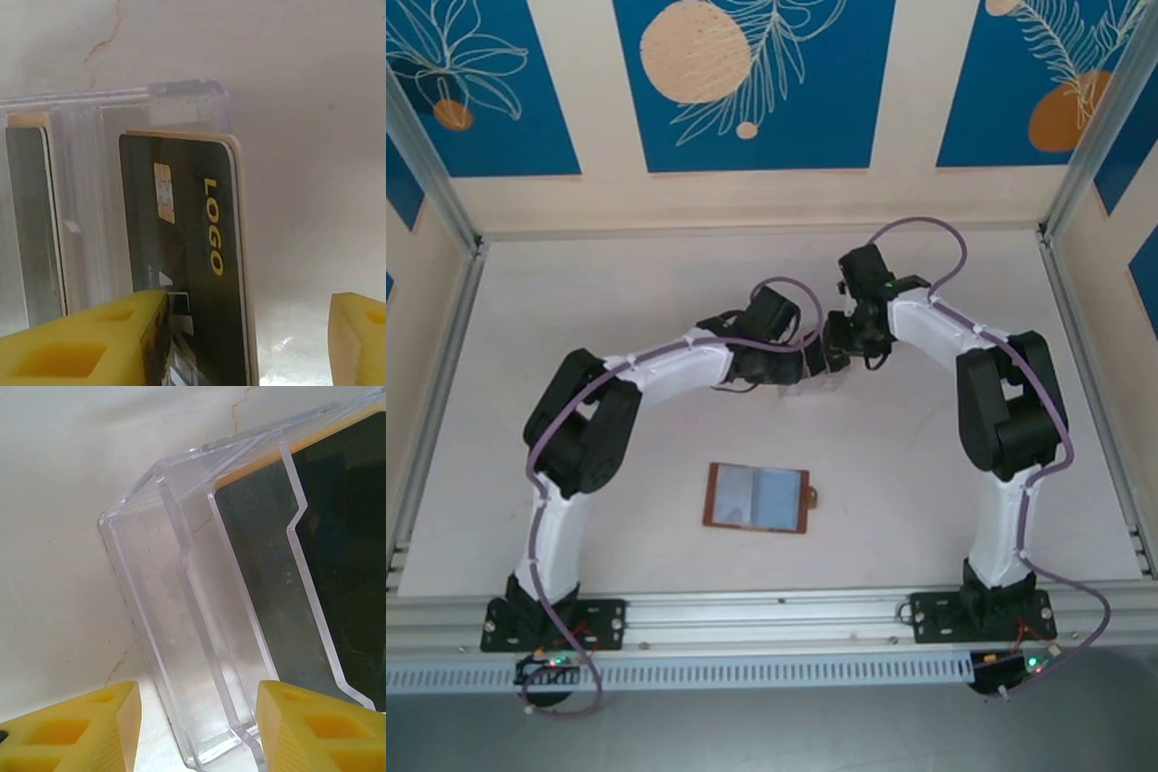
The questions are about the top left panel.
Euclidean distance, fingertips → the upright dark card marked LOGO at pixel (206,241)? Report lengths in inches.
0.7
